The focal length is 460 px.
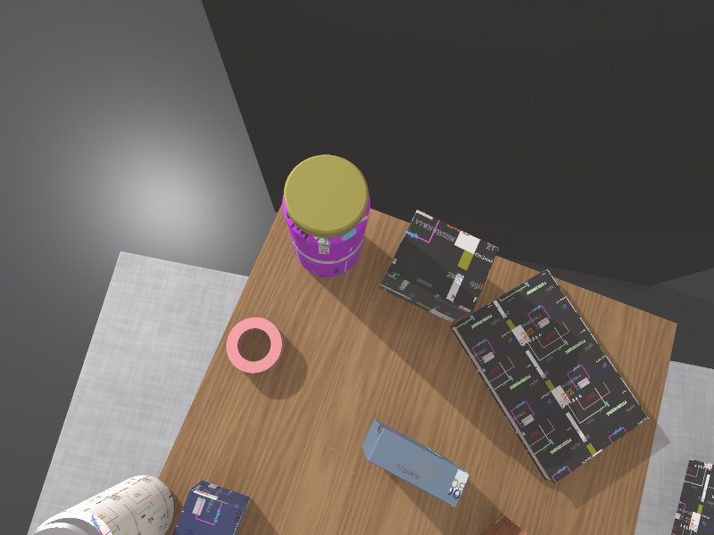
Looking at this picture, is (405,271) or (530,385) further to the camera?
(530,385)

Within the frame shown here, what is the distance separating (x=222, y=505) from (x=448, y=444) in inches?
8.45

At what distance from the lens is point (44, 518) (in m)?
0.418

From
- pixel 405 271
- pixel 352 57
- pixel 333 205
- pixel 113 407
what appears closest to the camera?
pixel 333 205

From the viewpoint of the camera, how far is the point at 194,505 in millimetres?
392

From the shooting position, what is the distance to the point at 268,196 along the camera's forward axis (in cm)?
131.8

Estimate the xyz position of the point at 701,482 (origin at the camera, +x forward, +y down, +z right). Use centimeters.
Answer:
(43.4, 20.4, 32.5)

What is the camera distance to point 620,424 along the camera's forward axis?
17.56 inches

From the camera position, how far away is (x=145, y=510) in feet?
1.199

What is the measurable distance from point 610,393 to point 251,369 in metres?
0.351

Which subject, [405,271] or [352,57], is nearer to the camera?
[405,271]

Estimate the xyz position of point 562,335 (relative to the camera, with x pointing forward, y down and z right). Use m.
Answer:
(0.464, 0.069, 0.207)

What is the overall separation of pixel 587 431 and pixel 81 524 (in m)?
0.427

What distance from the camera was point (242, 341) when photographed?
463 millimetres

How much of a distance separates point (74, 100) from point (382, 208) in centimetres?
98.7

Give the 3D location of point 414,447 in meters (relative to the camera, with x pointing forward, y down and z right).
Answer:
(0.372, 0.145, 0.047)

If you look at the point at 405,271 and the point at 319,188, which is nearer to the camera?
the point at 319,188

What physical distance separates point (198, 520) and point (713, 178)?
0.864 m

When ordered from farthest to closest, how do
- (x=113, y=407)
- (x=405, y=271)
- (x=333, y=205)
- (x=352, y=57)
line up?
1. (x=352, y=57)
2. (x=113, y=407)
3. (x=405, y=271)
4. (x=333, y=205)

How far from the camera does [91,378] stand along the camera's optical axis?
0.448 m

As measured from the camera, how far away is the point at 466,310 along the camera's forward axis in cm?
40.7

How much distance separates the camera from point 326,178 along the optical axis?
34.9 cm

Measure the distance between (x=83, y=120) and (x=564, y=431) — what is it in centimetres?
146.6
